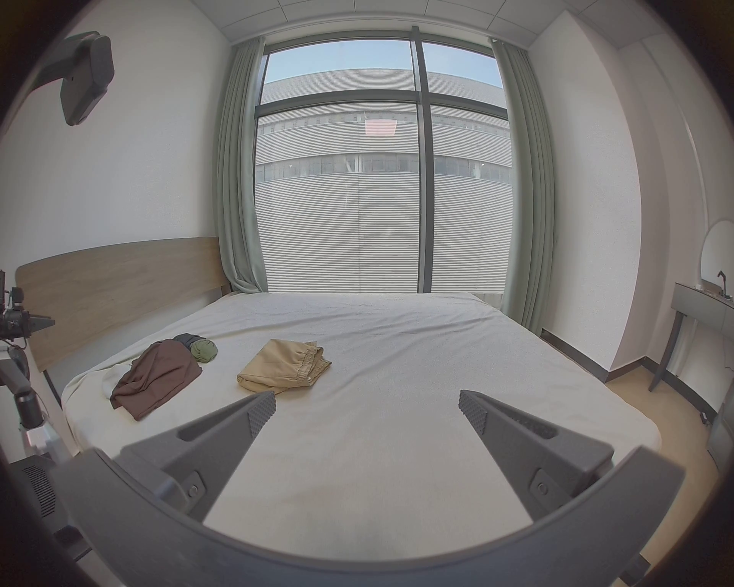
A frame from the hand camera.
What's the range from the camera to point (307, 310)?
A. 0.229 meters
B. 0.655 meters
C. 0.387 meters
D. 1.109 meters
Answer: D.
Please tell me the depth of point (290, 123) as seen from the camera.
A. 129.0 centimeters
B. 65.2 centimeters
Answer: A.
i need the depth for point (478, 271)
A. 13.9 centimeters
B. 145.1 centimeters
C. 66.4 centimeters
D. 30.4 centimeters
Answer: B.
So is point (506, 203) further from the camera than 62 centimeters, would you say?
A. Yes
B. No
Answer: A.
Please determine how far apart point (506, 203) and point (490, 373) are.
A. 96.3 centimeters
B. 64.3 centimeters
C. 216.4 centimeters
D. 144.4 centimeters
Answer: D.
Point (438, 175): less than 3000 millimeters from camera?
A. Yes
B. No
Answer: A.
